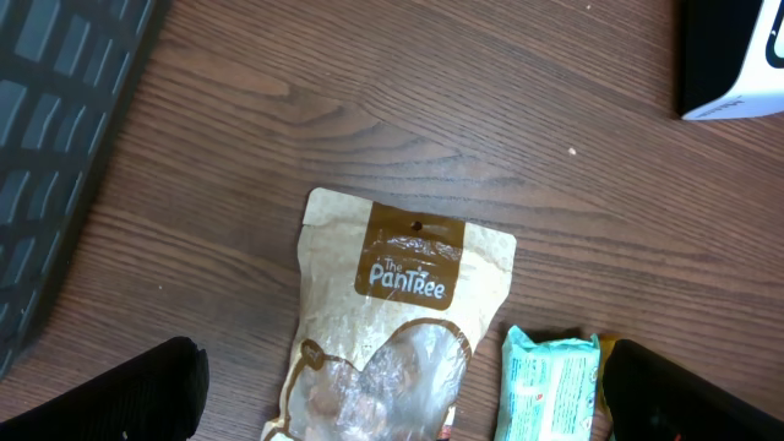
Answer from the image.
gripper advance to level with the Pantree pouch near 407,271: 16cm
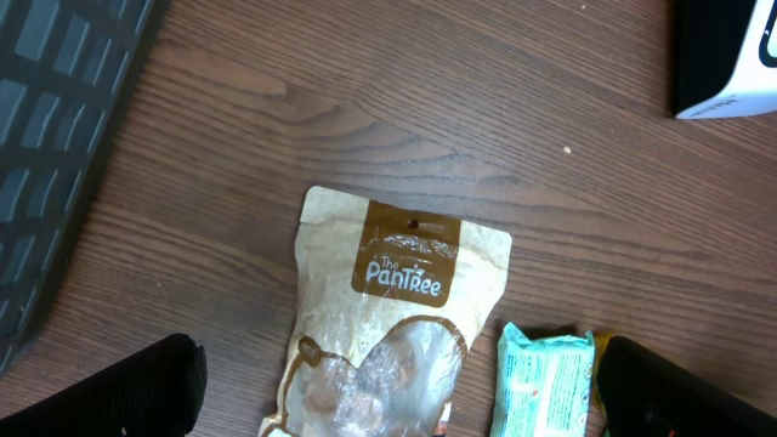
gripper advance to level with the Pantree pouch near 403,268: 16cm
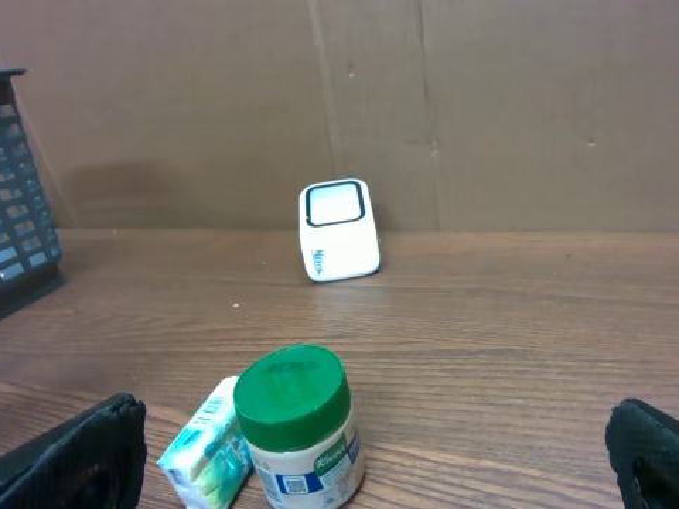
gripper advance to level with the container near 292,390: 13cm
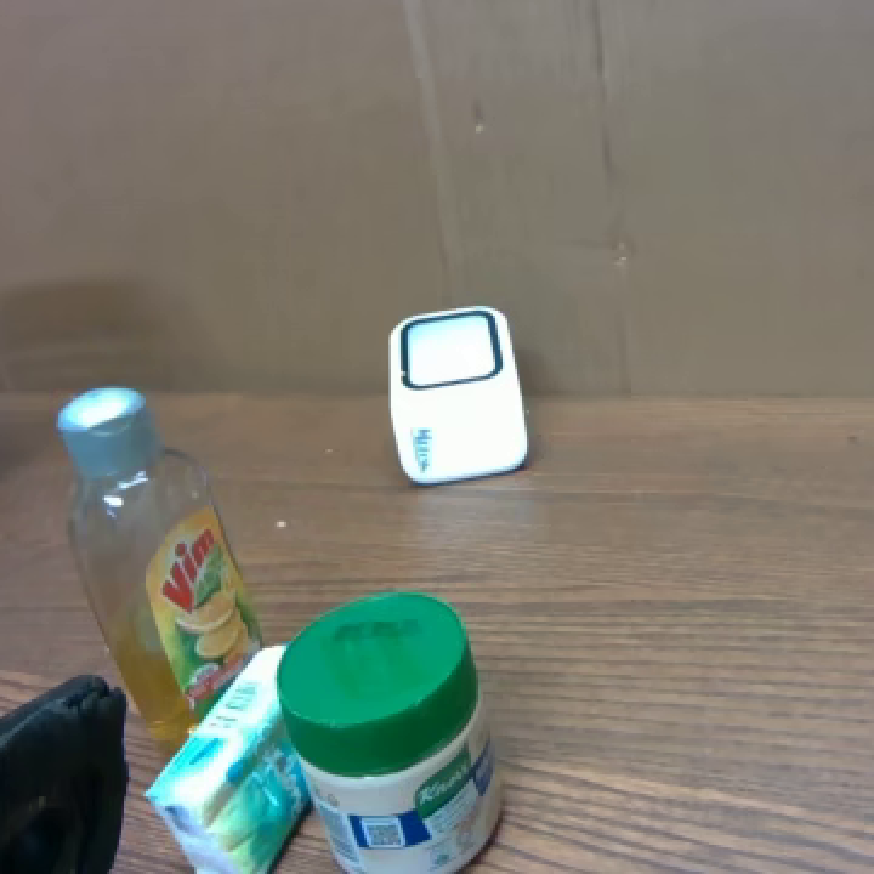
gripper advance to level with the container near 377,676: 13cm
